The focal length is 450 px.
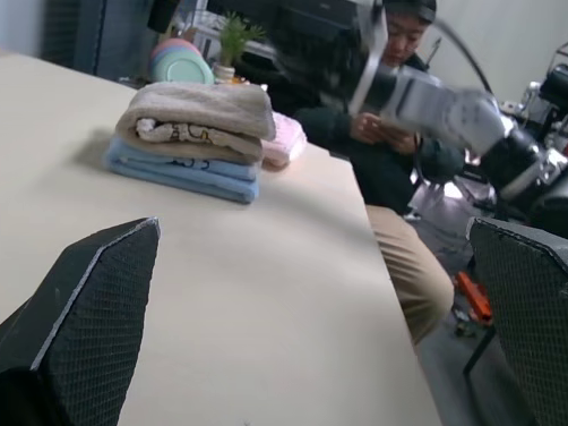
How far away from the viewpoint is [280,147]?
61.4 cm

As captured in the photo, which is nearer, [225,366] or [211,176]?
[225,366]

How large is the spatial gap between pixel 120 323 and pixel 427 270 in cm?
99.0

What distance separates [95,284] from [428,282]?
98.7cm

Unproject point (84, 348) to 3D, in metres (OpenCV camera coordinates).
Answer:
(-0.030, 0.020, 0.067)

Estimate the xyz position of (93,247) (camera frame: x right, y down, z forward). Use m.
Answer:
(-0.033, 0.006, 0.076)

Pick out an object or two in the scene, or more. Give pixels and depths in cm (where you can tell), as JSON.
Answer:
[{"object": "towel", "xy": [198, 113], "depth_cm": 45.3}, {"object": "person", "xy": [398, 33]}]

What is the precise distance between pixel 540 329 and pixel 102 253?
76 mm

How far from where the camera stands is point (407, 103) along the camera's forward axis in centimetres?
43.3

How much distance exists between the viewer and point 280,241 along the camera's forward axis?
0.421 m

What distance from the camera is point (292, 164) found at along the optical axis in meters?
0.647

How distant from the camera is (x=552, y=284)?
75 mm

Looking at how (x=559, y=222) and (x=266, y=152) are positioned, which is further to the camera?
(x=266, y=152)

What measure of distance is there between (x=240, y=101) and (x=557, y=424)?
466mm

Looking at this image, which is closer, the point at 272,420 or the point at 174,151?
the point at 272,420

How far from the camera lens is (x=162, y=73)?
1160 mm

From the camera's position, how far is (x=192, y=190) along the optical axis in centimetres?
46.8

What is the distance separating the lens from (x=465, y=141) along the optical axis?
42.3 centimetres
